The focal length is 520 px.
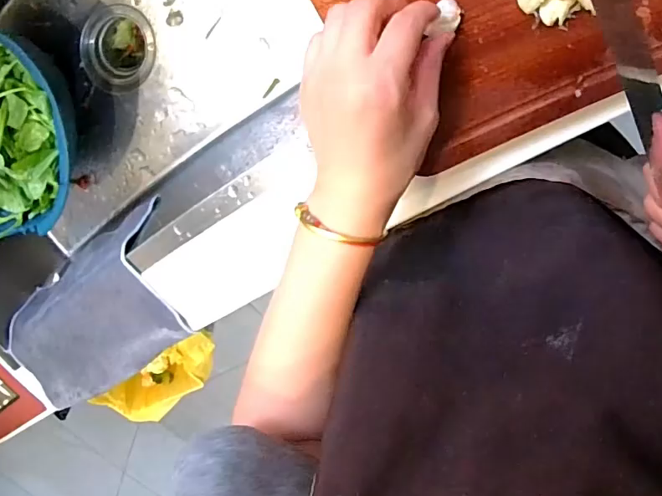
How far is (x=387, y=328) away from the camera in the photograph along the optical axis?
0.319 meters

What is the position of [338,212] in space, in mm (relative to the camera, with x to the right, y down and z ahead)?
(4, -20, 299)

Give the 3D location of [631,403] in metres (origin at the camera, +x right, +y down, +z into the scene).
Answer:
(0.145, 0.081, 0.218)

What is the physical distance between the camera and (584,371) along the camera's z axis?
24.7cm

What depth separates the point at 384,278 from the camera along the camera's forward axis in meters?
0.361

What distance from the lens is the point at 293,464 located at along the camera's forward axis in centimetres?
29.1

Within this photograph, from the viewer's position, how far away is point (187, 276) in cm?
47.3

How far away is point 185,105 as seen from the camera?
59.9 centimetres

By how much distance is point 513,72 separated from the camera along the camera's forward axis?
0.319m

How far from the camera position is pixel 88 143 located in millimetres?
642

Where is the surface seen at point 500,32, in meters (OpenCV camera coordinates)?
(0.105, -0.142, 0.303)

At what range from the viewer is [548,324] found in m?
0.283
